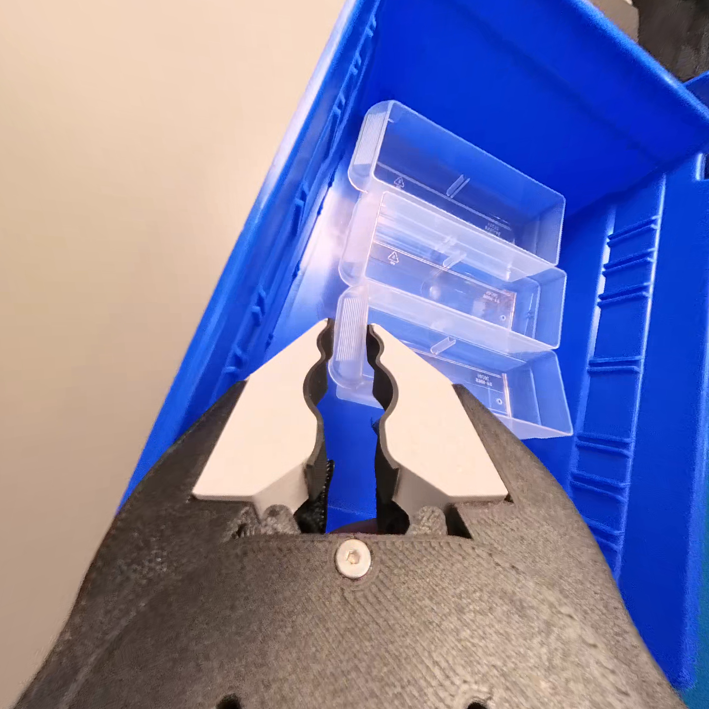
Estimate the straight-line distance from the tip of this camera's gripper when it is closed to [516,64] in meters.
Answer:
0.175

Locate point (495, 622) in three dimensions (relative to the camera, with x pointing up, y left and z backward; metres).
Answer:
(-0.040, -0.021, -0.044)

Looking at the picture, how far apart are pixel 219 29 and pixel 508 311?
0.275 meters

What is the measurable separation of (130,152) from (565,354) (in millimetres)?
297

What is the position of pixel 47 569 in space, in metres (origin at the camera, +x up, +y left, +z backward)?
(-0.101, 0.144, -0.140)

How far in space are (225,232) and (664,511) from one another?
27.0 cm

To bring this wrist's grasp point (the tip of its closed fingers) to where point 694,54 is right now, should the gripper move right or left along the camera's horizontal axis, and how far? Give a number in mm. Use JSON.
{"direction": "right", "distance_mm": 2294}

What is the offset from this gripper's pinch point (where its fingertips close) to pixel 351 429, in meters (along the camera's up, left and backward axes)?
(-0.063, 0.000, -0.037)

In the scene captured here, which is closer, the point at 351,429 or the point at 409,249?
the point at 351,429

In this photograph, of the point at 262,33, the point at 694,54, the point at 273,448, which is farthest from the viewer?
the point at 694,54

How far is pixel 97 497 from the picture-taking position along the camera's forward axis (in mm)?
149

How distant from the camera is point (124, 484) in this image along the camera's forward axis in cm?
15.3

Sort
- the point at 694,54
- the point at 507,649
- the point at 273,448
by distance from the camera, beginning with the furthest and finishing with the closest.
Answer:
the point at 694,54, the point at 273,448, the point at 507,649

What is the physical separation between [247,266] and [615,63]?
22.0cm

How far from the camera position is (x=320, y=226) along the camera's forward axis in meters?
0.197

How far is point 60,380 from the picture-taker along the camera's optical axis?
0.149 m

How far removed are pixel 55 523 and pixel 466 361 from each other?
245mm

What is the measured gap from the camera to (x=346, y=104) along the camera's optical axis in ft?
0.482

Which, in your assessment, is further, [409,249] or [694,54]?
[694,54]

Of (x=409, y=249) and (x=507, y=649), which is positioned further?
(x=409, y=249)

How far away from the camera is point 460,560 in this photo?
51 mm

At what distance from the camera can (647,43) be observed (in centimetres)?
185.5

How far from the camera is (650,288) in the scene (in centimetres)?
17.4

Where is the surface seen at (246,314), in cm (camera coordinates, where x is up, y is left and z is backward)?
(1.4, 3.7, -10.3)

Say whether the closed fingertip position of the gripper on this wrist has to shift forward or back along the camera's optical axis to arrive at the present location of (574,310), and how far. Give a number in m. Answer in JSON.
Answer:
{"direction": "forward", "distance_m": 0.056}

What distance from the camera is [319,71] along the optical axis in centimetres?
9.8

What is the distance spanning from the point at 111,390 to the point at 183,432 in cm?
10.9
